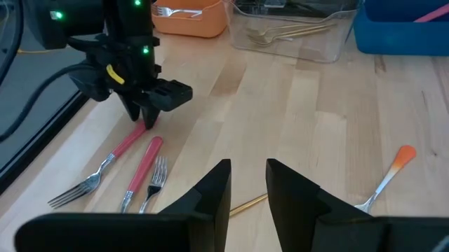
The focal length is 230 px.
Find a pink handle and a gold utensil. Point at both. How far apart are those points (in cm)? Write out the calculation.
Pink handle: pixel (155, 145), depth ≈ 35.9 cm
Gold utensil: pixel (242, 207), depth ≈ 29.0 cm
Difference in the image plane ≈ 15.2 cm
Depth difference = 35.9 - 29.0 = 6.9 cm
Straight-line distance = √(difference in the image plane² + depth difference²) = √(15.2² + 6.9²) = 16.7 cm
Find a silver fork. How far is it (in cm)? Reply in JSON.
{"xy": [159, 174], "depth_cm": 33.1}
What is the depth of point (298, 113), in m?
0.37
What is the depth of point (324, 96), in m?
0.39
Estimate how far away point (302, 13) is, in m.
0.54
